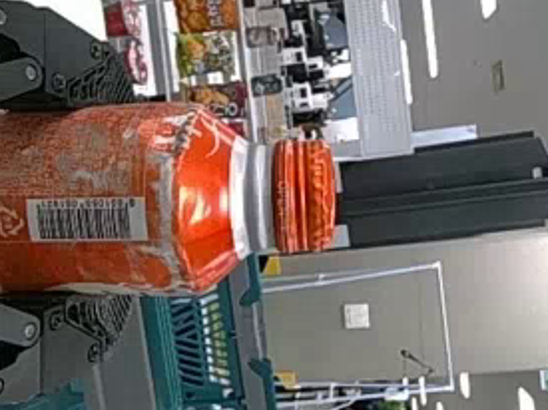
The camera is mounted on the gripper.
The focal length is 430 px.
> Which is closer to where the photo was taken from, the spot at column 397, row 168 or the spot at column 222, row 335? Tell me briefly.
The nearer one is the spot at column 222, row 335.
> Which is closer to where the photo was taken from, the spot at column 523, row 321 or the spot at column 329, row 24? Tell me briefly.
The nearer one is the spot at column 523, row 321.
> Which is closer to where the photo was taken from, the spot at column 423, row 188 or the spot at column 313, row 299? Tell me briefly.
The nearer one is the spot at column 423, row 188.
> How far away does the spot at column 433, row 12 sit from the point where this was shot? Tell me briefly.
I'd say 573 centimetres.
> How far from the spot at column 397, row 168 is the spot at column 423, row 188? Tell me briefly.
About 13 centimetres apart.
